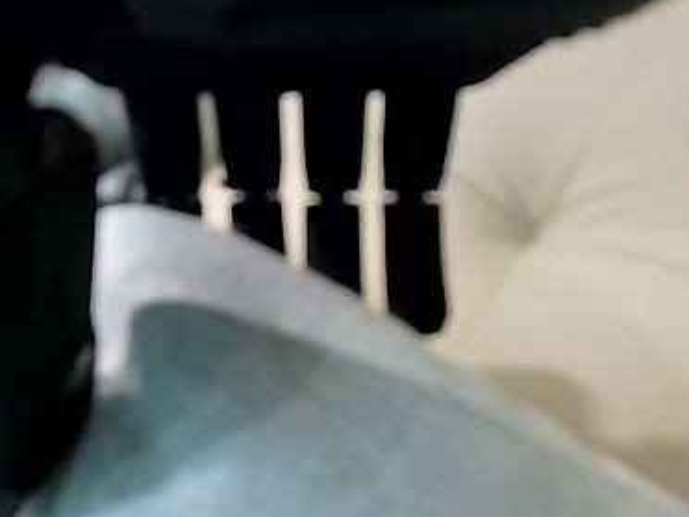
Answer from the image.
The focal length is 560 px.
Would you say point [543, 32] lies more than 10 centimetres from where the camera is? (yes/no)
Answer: no
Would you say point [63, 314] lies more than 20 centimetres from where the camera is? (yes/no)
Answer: no
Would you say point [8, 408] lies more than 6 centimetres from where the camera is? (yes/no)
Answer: yes
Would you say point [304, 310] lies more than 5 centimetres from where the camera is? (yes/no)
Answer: yes
